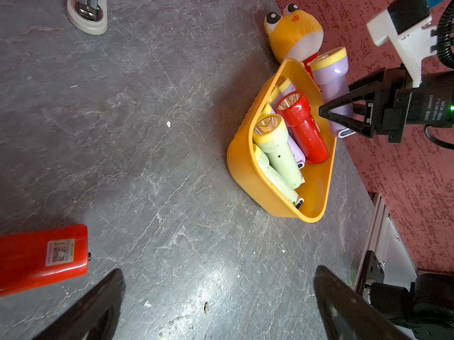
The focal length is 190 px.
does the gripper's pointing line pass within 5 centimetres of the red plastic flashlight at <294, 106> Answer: No
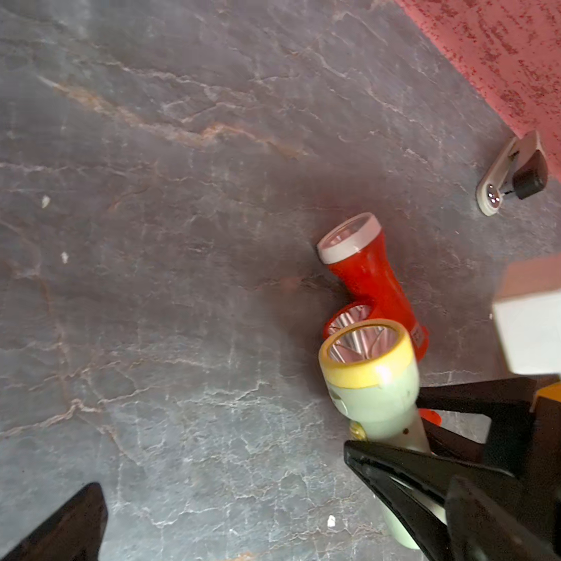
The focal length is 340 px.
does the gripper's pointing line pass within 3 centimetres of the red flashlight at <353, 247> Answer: No
